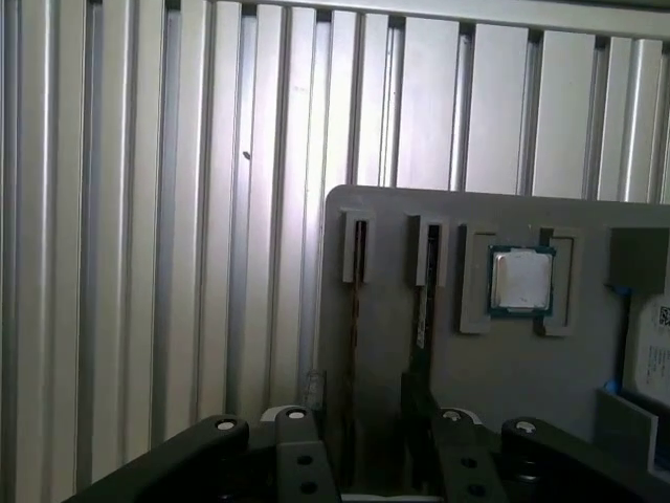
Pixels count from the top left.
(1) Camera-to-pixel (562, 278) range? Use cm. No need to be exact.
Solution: About 22 centimeters
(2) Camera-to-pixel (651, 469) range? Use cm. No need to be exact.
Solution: About 20 centimeters
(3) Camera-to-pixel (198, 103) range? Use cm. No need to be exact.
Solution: About 22 centimeters
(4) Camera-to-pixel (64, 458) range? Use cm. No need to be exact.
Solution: About 23 centimeters
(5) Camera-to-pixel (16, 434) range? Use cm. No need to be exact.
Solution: About 23 centimeters
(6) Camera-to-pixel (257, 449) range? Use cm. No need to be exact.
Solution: About 10 centimeters
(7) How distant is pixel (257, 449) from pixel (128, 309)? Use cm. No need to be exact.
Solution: About 16 centimeters
